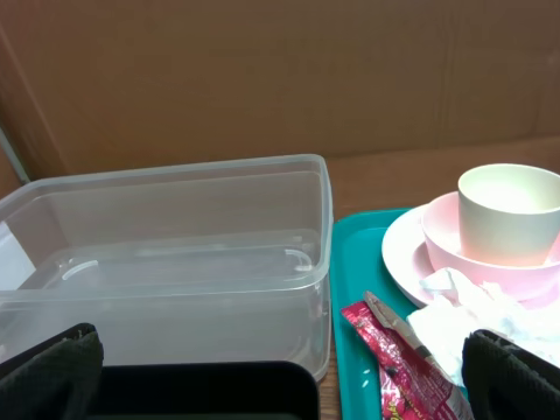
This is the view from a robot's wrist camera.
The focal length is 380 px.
I need to move sideways to line up with the red wrapper at (432, 394), and the move is 88 millimeters to the right.
In the gripper's forward direction, the gap from the tips to the red wrapper at (432, 394) measures 83 millimeters.
The pink dish at (525, 281) appears at a camera distance of 268 millimeters.
In this camera frame, the fingers aim at the red wrapper at (432, 394) once they move down.
The left/right gap between the gripper fingers and the pink dish at (525, 281) measures 172 millimeters to the right.
